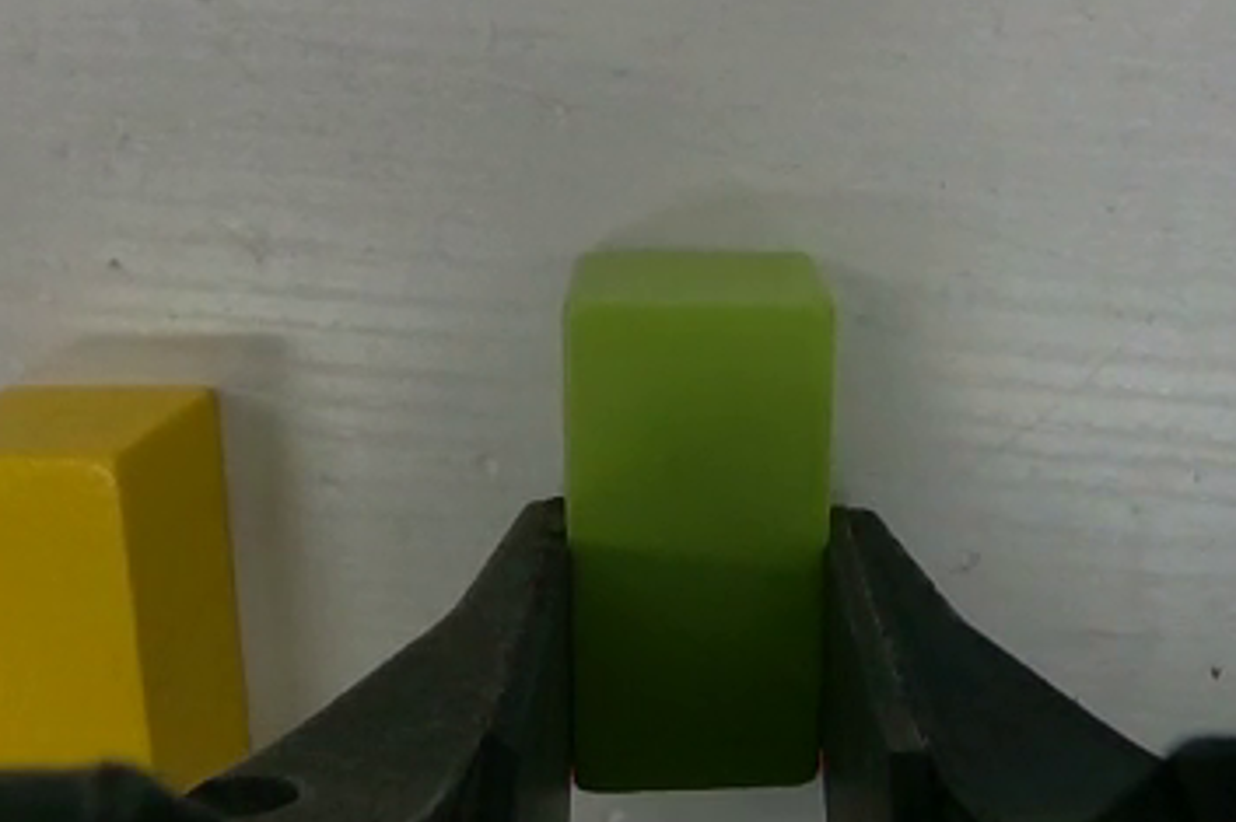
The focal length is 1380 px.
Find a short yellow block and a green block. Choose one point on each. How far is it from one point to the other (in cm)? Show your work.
Short yellow block: at (68, 557), depth ≈ 13.1 cm
Green block: at (698, 365), depth ≈ 12.0 cm
Difference in the image plane ≈ 6.3 cm
Depth difference = 13.1 - 12.0 = 1.1 cm
Distance = √(difference in the image plane² + depth difference²) = √(6.3² + 1.1²) = 6.4 cm
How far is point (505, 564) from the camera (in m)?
0.125
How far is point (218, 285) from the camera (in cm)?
14.7
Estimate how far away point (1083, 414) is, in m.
0.148
